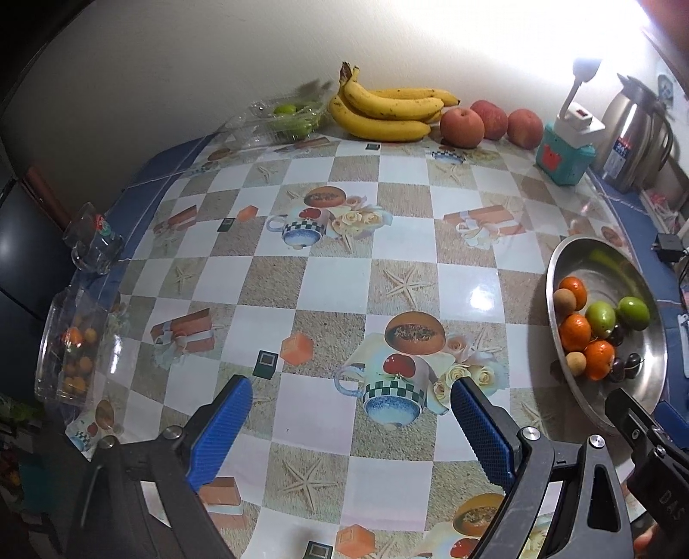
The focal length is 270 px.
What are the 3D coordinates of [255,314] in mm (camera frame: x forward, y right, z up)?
(252, -93, -12)

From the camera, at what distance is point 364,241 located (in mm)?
278

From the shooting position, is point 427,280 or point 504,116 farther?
point 504,116

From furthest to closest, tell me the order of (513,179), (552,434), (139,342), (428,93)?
(428,93) > (513,179) > (139,342) > (552,434)

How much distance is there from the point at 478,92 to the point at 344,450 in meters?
0.603

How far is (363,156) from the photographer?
34.6 centimetres

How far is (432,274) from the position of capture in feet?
0.825

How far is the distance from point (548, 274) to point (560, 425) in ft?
0.479

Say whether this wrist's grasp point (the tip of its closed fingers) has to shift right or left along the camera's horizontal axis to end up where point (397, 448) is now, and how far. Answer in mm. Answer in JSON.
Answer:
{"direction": "right", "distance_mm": 39}

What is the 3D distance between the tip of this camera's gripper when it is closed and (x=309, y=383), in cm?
9.7

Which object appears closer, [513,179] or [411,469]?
[411,469]

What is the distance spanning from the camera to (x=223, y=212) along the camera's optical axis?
331 millimetres

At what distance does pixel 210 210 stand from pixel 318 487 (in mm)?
375

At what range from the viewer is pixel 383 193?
30.9cm

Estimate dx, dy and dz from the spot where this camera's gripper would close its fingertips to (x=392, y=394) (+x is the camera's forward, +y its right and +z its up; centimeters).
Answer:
(7.4, 3.6, -4.0)

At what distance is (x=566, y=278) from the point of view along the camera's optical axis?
20.4 centimetres

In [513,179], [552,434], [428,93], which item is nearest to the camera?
[552,434]

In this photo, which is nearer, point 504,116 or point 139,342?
point 139,342

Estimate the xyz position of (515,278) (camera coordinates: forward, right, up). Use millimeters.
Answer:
(239, 175, 25)

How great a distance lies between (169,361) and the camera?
23.7 centimetres

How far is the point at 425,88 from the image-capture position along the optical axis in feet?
1.082

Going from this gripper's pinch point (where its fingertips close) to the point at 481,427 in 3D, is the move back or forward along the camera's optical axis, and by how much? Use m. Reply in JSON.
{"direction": "back", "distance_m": 0.051}

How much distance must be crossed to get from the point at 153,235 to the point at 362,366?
390 mm

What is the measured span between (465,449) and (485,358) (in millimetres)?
81

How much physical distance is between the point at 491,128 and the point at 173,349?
573 millimetres

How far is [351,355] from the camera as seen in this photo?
0.735 feet

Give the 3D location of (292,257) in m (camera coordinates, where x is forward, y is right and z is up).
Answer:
(0.280, -0.061, 0.049)
